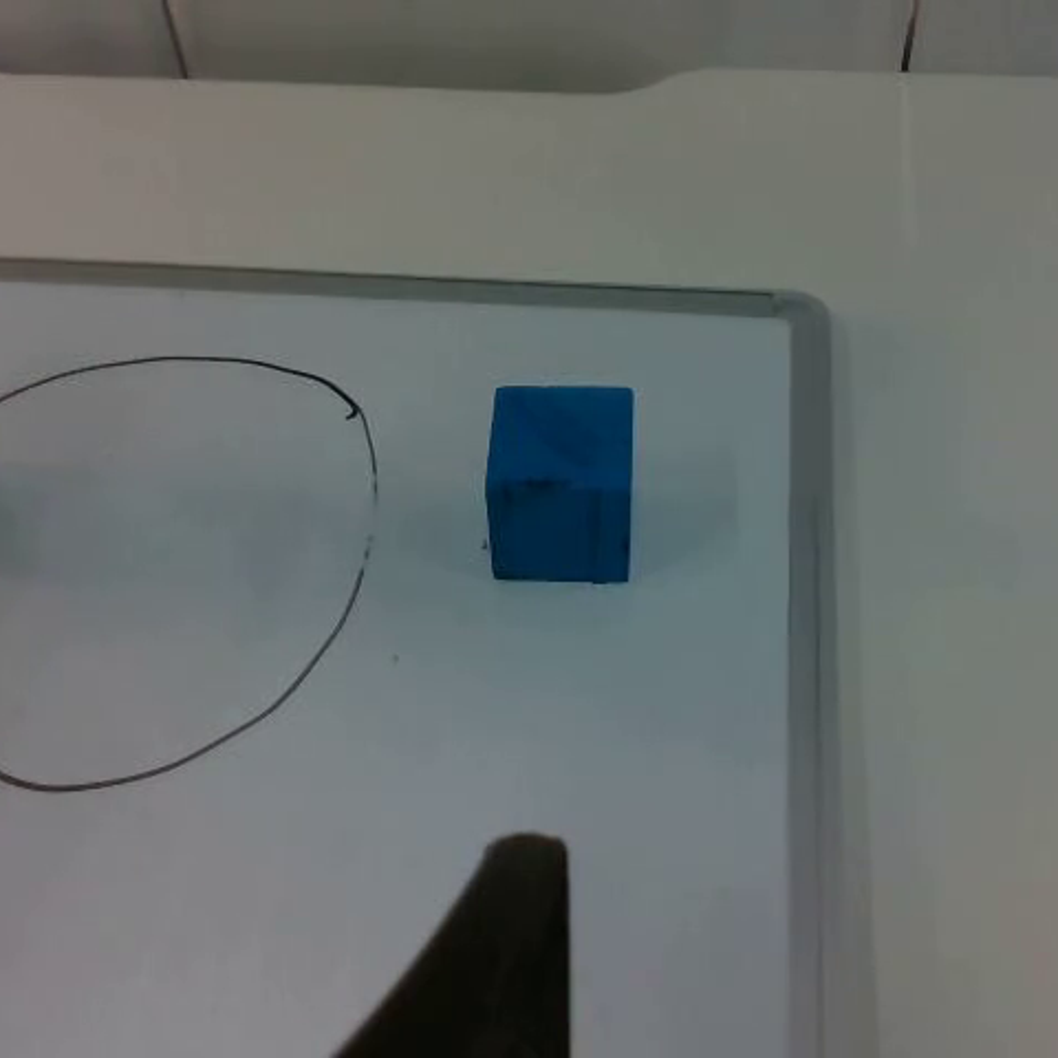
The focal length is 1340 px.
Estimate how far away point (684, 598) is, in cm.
47.0
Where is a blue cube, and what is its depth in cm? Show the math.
Location: (563, 439)
Endpoints: (555, 581), (561, 390)
Apparent size = sqrt((561 - 555)^2 + (581 - 390)^2) = 191 px
Real size: about 6.7 cm
Distance from the camera = focal length * real size / apparent size = 1340 * 6.7 / 191 = 47.0 cm
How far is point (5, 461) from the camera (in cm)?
51.7
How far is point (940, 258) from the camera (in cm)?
60.3
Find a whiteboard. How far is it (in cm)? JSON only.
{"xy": [166, 552], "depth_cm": 48.6}
